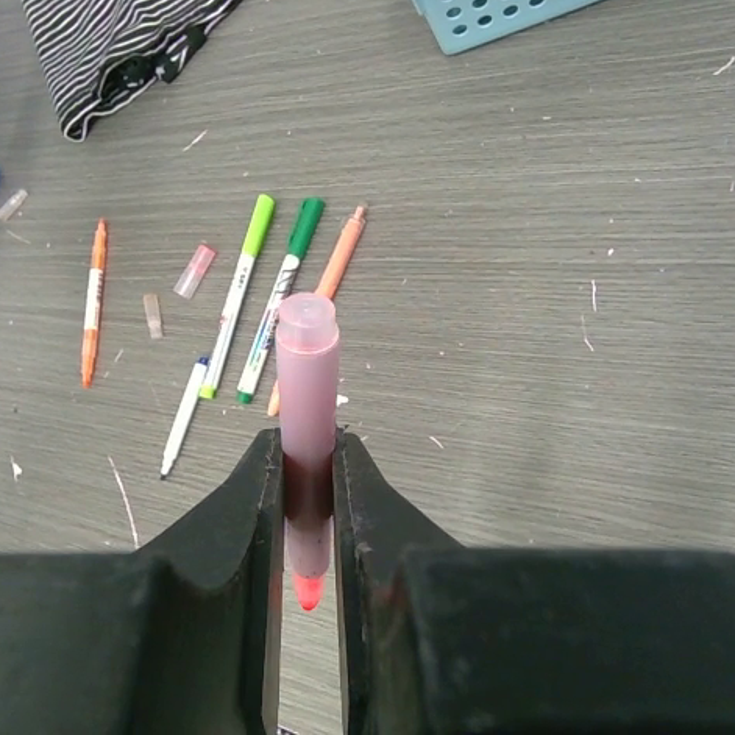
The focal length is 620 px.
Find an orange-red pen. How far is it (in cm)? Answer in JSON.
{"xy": [95, 283], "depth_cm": 47.3}
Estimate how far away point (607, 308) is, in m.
0.317
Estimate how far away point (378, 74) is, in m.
0.407
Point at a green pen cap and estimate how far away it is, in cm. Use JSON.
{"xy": [311, 211], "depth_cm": 39.7}
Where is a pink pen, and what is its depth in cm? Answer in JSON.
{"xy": [308, 336], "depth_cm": 10.6}
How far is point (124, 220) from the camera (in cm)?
48.4
